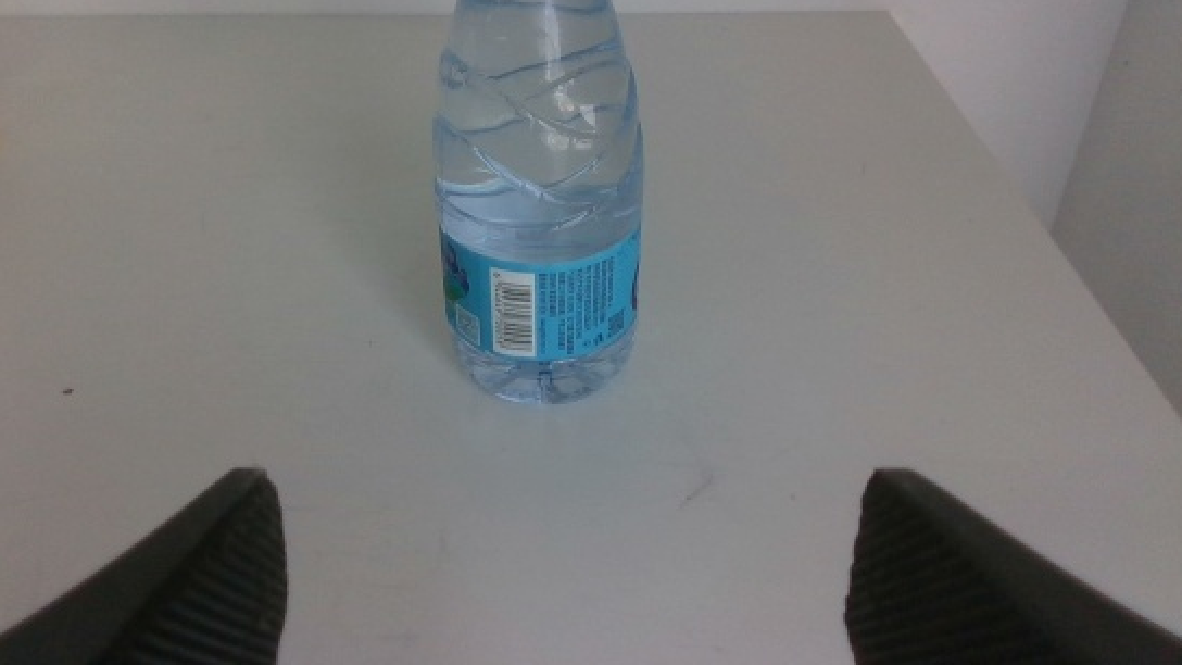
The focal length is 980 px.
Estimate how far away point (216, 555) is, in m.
0.095
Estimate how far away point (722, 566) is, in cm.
27.4
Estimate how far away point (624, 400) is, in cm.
33.1
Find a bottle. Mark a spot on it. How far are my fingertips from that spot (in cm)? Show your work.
Where the fingertips would meet: pixel (564, 543), depth: about 11.9 cm
Bottle: pixel (535, 124), depth: about 26.7 cm
Forward = object depth - fingertip depth = 26.7 - 11.9 = 14.8 cm
Right of the fingertips: about 0.1 cm
Down from the fingertips: about -7.4 cm
Distance = sqrt(forward^2 + right^2 + down^2) = sqrt(14.8^2 + 0.1^2 + (-7.4)^2) = 16.5 cm
